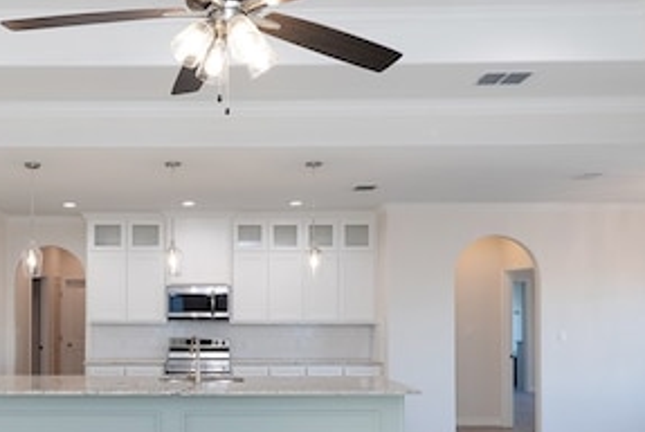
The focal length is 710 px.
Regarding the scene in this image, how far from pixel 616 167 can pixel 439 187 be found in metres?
1.47

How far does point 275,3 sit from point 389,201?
5.66 meters

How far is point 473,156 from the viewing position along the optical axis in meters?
5.52

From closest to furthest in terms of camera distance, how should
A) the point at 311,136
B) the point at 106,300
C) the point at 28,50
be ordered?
the point at 28,50
the point at 311,136
the point at 106,300

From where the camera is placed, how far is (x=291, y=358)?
8.20m

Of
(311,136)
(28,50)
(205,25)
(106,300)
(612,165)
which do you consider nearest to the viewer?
(205,25)

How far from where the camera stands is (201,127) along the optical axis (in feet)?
15.8

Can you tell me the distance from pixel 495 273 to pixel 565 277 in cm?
150

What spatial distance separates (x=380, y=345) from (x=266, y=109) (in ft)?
13.1

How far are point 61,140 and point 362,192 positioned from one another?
3.32 metres

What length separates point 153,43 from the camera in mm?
3968

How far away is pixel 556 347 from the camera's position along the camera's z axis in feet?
26.5

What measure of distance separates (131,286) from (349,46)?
5949mm

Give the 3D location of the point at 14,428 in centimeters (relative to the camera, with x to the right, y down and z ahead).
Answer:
(-225, 155, 480)

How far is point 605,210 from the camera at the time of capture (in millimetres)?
8363

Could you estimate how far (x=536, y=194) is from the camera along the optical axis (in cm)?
751

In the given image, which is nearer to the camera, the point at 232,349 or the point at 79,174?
the point at 79,174

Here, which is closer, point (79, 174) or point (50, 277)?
point (79, 174)

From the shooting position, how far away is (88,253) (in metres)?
7.81

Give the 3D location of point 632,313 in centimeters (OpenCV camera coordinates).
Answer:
(323, 109, 829)

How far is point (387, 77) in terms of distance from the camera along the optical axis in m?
4.43

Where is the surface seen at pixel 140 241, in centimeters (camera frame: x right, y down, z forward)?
(-209, 29, 796)

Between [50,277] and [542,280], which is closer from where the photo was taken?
[542,280]
